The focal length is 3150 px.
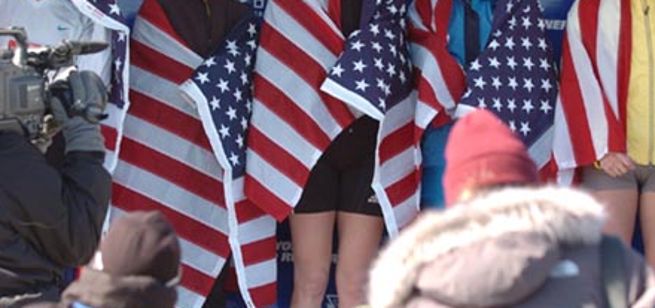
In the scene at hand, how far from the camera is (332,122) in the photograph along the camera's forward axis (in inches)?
496

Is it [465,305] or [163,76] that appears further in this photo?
[163,76]

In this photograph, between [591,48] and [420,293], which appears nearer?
[420,293]

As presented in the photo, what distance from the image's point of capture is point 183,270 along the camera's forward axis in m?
12.7

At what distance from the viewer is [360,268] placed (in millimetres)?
12595

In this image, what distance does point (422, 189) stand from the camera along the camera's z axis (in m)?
12.8

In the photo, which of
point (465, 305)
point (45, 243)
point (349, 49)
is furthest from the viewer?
point (349, 49)

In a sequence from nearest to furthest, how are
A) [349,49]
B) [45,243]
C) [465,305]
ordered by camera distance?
[465,305], [45,243], [349,49]

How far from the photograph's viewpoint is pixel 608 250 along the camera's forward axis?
591cm

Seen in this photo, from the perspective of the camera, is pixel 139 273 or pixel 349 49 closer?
pixel 139 273

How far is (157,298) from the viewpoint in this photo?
6672 millimetres

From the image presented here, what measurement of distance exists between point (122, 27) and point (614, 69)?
6.55 ft

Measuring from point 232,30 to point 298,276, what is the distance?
1.03m

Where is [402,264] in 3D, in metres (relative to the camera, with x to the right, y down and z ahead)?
(0.14, 0.21, 5.91)

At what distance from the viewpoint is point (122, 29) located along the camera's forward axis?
40.7 feet

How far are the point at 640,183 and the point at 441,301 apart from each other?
7021mm

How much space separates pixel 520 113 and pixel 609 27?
59cm

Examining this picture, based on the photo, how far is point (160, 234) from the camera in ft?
22.0

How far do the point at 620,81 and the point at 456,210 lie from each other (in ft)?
22.5

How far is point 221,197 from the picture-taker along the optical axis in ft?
42.2

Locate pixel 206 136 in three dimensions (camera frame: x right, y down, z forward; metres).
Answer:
(-0.50, -0.07, 12.87)

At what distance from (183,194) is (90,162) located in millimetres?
4674

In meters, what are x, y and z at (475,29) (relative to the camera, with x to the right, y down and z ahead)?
(0.60, -0.51, 12.77)
